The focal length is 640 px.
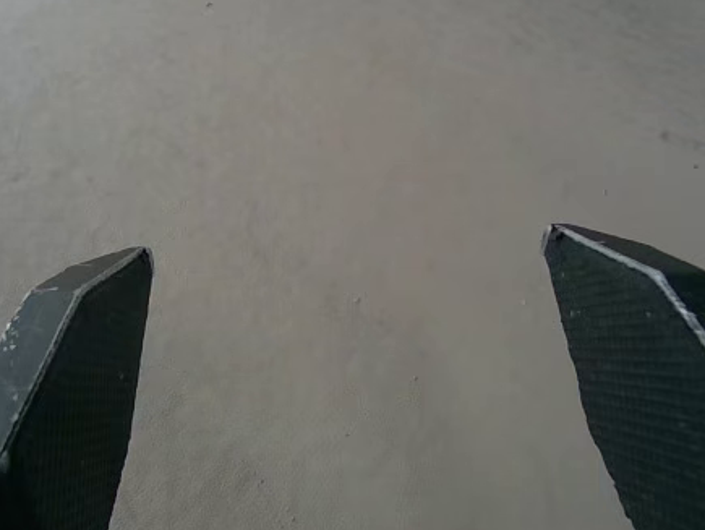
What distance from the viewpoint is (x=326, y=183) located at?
0.17 m

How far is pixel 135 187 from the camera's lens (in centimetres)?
15.4

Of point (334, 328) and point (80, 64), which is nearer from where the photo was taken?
point (334, 328)

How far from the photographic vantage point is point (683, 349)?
73mm

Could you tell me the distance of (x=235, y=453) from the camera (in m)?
0.12

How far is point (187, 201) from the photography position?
15.6 centimetres

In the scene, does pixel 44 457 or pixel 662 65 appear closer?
pixel 44 457

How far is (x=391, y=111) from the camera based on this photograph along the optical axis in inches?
7.46

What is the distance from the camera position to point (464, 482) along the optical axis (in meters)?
0.13

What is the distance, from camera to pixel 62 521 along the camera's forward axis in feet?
0.21

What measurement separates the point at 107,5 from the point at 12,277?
0.10 metres

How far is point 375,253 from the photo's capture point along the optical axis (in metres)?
0.16

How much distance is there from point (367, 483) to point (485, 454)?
0.084 feet

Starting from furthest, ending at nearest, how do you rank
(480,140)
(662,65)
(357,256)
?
1. (662,65)
2. (480,140)
3. (357,256)

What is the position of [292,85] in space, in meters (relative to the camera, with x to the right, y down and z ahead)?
(-0.018, -0.054, 0.187)

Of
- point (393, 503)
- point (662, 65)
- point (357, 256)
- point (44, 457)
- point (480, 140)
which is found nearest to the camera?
point (44, 457)

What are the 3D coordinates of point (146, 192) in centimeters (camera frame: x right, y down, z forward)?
(-5.1, -1.8, 15.4)

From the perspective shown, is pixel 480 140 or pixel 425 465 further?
pixel 480 140

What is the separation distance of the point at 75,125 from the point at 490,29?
14.3 cm

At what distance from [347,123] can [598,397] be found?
0.374ft

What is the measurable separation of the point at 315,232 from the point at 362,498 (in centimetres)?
6.3

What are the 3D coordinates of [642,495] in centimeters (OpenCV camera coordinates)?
(3.4, 2.7, 8.1)

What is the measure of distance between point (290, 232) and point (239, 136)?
0.111 feet
